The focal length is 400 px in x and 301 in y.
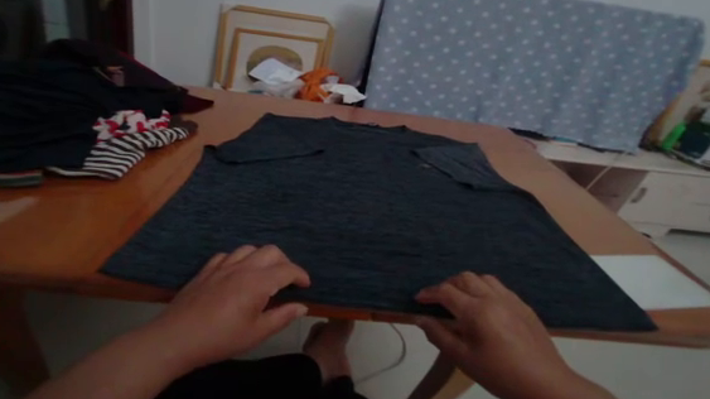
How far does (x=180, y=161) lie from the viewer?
63.6 centimetres

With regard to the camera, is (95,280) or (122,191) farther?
(122,191)

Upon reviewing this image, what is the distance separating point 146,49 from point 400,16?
43.02 inches

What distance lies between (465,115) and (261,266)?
4.981ft

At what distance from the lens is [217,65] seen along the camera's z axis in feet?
5.524

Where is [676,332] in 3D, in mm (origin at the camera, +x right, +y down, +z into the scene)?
(347, 181, 503)

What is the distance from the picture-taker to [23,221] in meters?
0.477

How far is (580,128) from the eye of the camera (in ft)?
5.989

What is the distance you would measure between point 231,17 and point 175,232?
1520 mm

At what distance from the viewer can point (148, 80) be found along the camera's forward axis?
0.700m

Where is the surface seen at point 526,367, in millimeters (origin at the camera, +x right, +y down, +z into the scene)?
(129, 163, 357)

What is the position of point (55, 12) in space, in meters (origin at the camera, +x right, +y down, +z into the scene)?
(-1.081, -0.881, 1.258)

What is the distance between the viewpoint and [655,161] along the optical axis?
1850mm

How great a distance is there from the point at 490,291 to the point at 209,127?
635mm

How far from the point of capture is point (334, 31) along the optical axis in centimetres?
156.2

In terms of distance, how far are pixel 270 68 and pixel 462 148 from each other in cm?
111.5

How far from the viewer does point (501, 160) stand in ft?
2.803

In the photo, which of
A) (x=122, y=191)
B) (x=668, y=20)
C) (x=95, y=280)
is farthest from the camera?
(x=668, y=20)

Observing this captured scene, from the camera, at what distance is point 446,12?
133.4cm

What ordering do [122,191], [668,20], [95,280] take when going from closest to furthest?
[95,280]
[122,191]
[668,20]

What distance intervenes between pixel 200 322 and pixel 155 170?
1.203 ft
